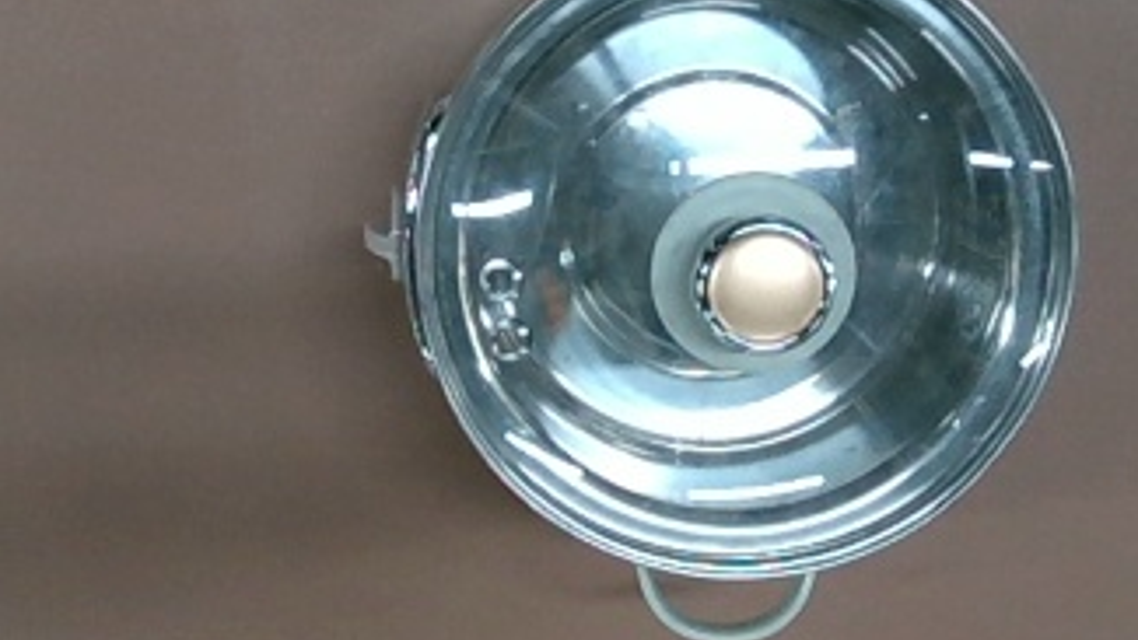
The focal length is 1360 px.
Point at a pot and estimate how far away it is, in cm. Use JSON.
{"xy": [733, 243], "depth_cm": 44.7}
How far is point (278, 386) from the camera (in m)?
0.630
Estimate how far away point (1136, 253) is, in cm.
62.3
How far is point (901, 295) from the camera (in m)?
0.578
